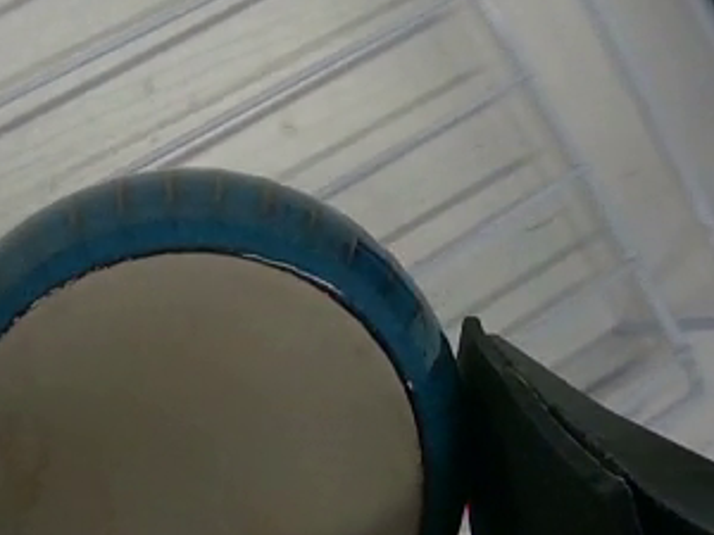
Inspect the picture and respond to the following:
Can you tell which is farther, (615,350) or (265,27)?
(615,350)

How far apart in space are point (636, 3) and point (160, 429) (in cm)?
24.2

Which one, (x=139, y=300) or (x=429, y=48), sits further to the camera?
(x=429, y=48)

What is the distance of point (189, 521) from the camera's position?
4.44 inches

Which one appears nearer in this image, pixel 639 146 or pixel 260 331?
pixel 260 331

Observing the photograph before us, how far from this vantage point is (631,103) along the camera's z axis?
29.8 cm

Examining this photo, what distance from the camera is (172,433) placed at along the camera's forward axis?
11.2cm

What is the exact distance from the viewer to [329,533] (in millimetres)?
117

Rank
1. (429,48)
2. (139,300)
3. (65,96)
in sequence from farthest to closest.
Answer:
(429,48) → (65,96) → (139,300)

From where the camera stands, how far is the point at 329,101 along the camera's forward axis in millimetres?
269

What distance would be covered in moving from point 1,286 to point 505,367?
0.066 meters

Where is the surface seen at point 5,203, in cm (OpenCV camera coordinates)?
(-9.4, -1.7, 24.0)

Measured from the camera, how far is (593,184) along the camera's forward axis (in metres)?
0.292

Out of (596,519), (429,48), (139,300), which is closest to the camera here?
(596,519)

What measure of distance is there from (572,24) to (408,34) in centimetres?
5.4

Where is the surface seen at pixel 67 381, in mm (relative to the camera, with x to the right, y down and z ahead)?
(-35, 14, 109)

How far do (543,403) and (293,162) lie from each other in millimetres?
164

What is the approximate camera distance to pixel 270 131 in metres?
0.263

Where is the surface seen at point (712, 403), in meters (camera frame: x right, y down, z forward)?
(0.108, 0.042, 0.300)

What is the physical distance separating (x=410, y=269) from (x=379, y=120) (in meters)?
0.045

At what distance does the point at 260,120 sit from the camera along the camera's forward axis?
0.861 feet

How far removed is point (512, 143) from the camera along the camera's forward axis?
0.286 metres

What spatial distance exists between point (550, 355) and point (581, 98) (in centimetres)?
7.9
